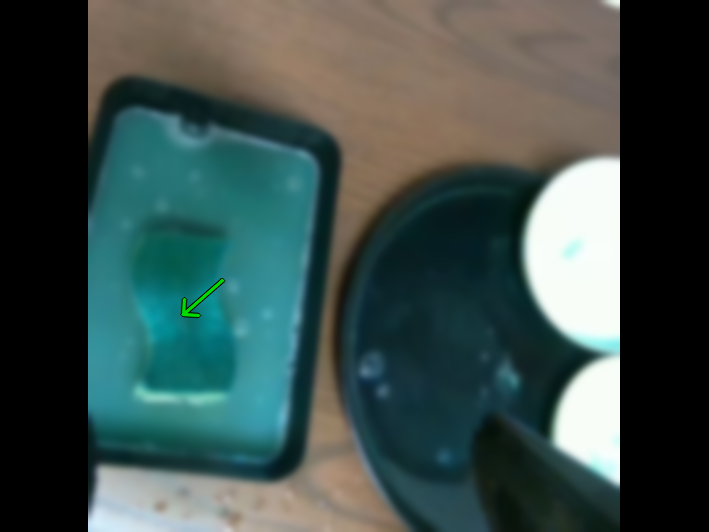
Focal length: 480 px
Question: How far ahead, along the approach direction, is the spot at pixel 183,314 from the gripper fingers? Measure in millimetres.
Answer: 224 mm

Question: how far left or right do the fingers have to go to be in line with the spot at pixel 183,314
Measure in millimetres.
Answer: 73 mm left

